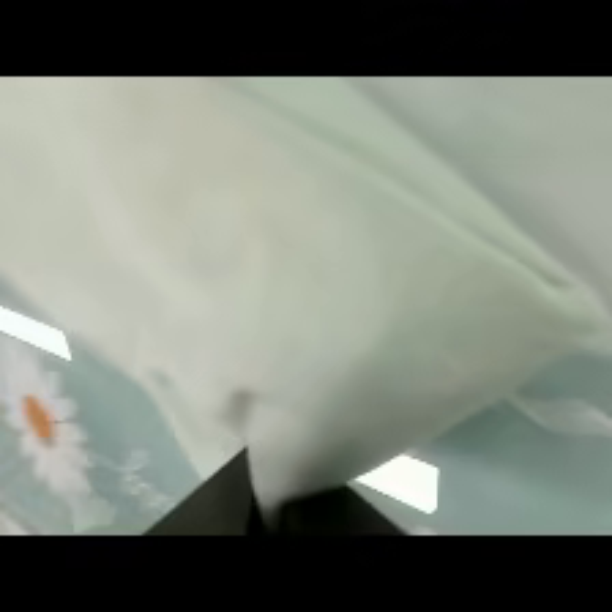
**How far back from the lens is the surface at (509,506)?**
19.5 centimetres

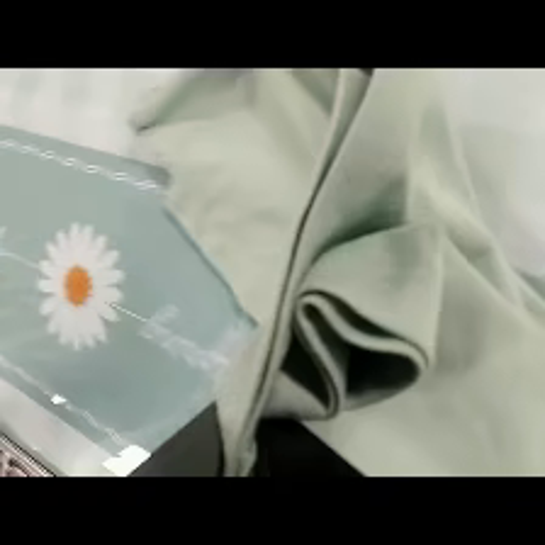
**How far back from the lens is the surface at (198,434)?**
15.8 centimetres

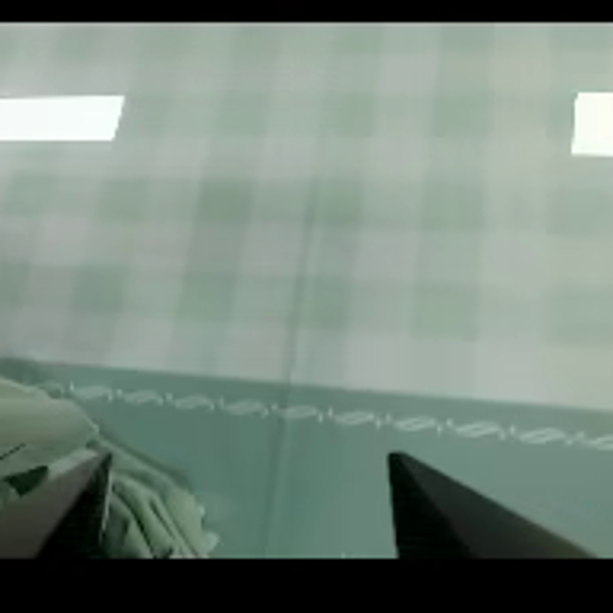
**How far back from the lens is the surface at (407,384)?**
45.5 centimetres

